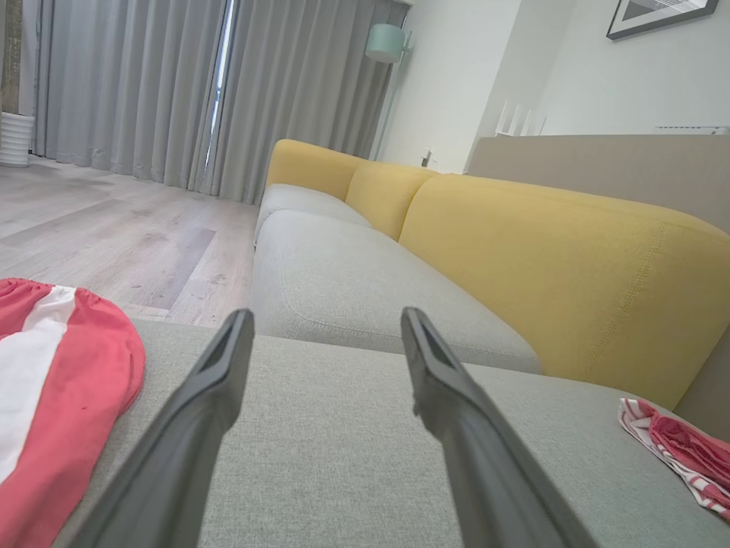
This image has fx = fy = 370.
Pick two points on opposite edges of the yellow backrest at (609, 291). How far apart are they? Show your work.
Physical size ~ 109.2 cm
Endpoints: (401, 234), (727, 324)
Apparent size = sqrt((727 - 401)**2 + (324 - 234)**2) = 338 px
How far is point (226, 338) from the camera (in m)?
0.092
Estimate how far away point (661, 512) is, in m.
0.306
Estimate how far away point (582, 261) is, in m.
0.763
